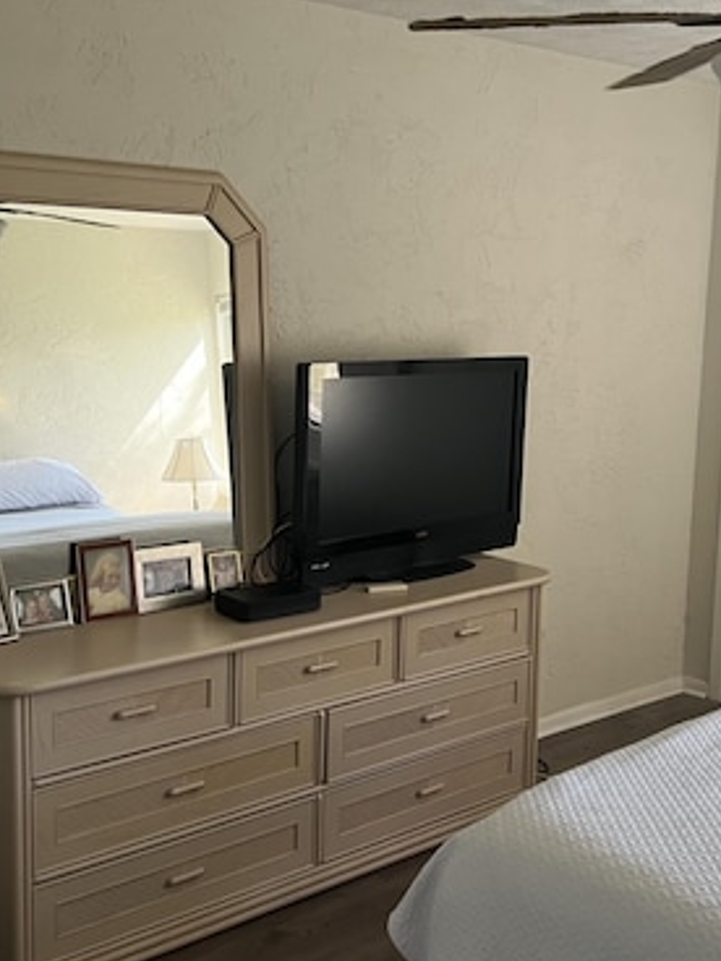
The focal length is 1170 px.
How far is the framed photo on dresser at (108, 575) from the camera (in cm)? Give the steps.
Edge pixels: (104, 538), (104, 618)
Actual span: about 20.4 cm
Span in the image = 618 - 538 = 80 px
Distance = focal length * actual span / span in the image = 1170 * 20.4 / 80 = 298.4 cm
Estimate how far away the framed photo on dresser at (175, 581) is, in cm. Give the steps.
Edge pixels: (134, 581), (206, 572)
Actual span: about 19.2 cm
Span in the image = sqrt((206 - 134)^2 + (581 - 572)^2) = 73 px
Distance = focal length * actual span / span in the image = 1170 * 19.2 / 73 = 307.7 cm
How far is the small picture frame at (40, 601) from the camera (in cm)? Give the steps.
Edge pixels: (13, 611), (74, 600)
Actual span: about 15.0 cm
Span in the image = sqrt((74 - 13)^2 + (611 - 600)^2) = 62 px
Distance = focal length * actual span / span in the image = 1170 * 15.0 / 62 = 283.1 cm
